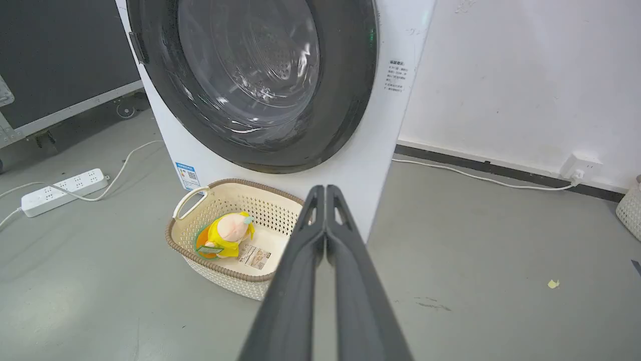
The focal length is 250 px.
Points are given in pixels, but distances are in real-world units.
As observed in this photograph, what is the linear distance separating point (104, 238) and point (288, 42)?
0.735 meters

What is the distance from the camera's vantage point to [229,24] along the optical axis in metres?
0.482

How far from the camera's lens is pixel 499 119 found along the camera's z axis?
34.10 inches

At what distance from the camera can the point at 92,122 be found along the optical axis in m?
1.229

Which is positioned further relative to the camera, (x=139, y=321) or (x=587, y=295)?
(x=587, y=295)

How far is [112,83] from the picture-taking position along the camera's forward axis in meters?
1.081

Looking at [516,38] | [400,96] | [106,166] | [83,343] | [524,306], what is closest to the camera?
[400,96]

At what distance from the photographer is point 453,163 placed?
1.010m

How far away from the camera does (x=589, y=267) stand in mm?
663

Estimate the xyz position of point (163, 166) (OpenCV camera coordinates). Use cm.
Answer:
(-60.4, -4.3, 95.0)

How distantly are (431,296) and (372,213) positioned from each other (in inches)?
10.12

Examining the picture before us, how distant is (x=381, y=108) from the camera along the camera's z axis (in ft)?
1.413

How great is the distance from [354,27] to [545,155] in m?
0.962

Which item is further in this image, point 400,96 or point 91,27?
point 91,27

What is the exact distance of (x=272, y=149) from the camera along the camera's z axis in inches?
20.54

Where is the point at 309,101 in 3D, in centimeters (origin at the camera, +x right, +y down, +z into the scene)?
(-1.7, -13.9, 45.0)

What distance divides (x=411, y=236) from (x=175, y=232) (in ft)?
2.079

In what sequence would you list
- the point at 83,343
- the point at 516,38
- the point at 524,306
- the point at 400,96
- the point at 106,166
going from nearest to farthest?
1. the point at 400,96
2. the point at 83,343
3. the point at 524,306
4. the point at 516,38
5. the point at 106,166

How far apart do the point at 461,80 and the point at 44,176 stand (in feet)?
5.126

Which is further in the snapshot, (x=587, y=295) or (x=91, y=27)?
(x=91, y=27)

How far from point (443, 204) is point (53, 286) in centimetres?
113.4

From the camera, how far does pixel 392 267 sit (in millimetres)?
658

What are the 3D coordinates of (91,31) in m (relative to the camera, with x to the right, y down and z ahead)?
(-0.917, -0.586, 0.949)
